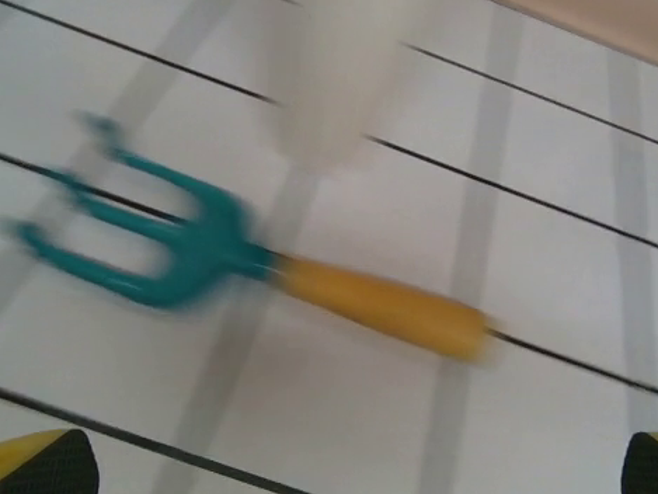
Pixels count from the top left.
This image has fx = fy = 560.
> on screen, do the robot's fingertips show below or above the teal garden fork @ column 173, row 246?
The robot's fingertips appear below the teal garden fork @ column 173, row 246 in the frame.
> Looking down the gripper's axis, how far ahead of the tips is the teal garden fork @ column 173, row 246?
About 0.159 metres along the axis.
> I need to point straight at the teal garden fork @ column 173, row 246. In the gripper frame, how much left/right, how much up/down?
You'd move 0.083 metres left and 0.036 metres down.
